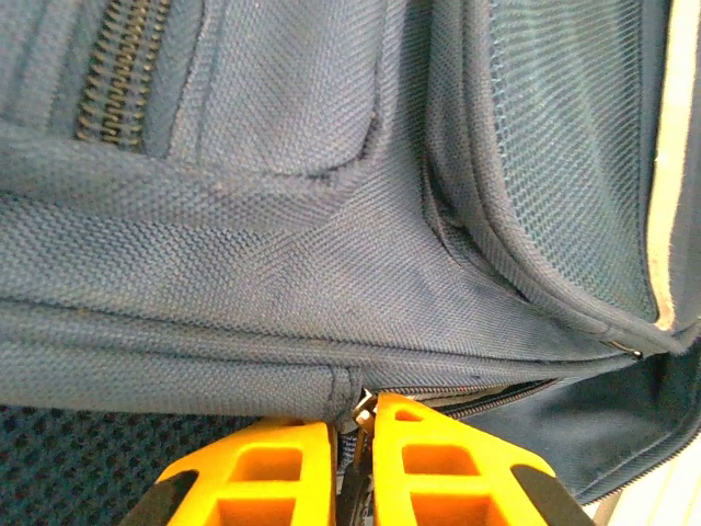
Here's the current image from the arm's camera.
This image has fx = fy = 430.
the backpack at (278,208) side relative to gripper (left/right)	left
wrist cam up-down from the gripper axis to the backpack	4.9 centimeters up
